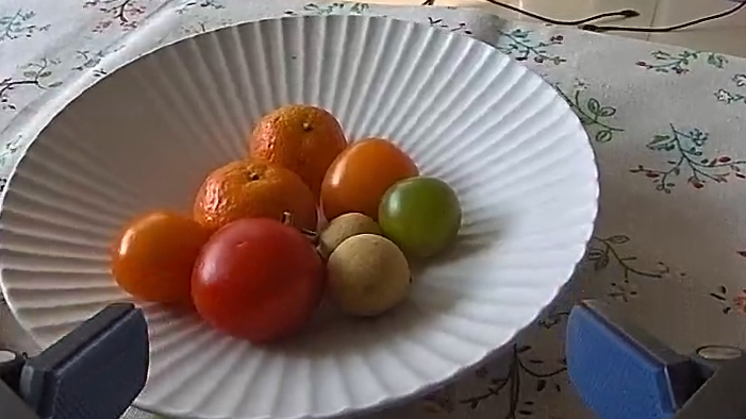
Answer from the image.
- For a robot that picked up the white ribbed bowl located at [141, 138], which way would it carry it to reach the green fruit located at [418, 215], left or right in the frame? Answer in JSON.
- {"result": "right"}
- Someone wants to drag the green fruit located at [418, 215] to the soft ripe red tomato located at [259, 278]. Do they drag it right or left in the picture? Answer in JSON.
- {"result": "left"}
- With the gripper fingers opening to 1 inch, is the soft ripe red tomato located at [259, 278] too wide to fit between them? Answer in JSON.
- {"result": true}
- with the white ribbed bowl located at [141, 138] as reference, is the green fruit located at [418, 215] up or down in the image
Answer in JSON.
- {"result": "down"}
